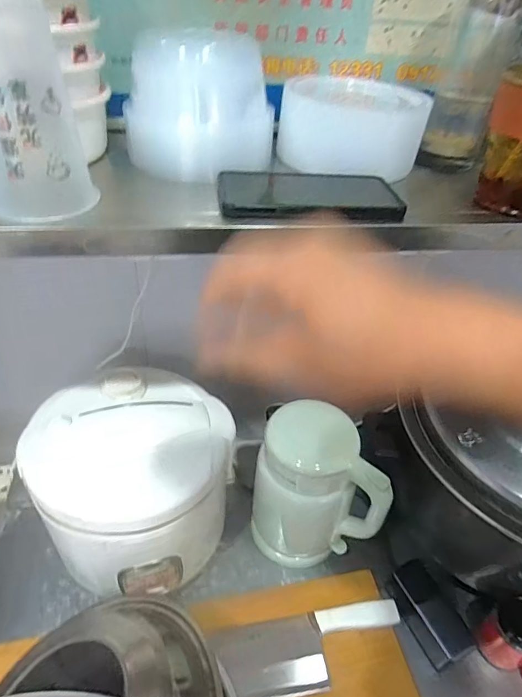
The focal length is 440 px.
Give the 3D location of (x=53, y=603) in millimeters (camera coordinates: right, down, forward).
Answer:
(-303, 372, 637)

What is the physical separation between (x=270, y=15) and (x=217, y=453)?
49.6 centimetres

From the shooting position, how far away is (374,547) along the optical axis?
0.70m

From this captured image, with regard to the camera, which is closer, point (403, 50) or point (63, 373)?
point (403, 50)

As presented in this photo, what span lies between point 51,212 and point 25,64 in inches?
3.90

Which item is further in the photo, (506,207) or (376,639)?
(376,639)

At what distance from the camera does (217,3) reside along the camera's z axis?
0.45 metres

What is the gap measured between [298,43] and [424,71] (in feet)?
0.49

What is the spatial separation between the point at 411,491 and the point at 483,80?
0.56 meters

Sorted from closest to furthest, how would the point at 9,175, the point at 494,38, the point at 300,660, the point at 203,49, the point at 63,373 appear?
the point at 9,175, the point at 203,49, the point at 494,38, the point at 300,660, the point at 63,373

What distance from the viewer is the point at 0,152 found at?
313 millimetres

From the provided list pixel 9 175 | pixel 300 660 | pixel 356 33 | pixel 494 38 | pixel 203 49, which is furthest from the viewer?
pixel 300 660

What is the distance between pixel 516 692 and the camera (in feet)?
1.98

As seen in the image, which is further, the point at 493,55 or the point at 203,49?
the point at 493,55

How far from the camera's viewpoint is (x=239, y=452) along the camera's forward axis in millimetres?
842

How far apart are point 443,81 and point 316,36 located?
14.4cm

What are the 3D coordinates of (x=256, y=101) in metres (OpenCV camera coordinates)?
(-0.004, -0.235, 0.425)

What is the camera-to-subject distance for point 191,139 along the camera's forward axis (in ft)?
1.39

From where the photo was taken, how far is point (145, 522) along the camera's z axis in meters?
0.52

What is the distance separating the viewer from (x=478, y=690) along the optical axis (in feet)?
1.96

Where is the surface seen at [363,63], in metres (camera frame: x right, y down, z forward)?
(0.115, -0.320, 0.502)

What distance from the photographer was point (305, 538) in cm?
67.7

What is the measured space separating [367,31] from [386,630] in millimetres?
750
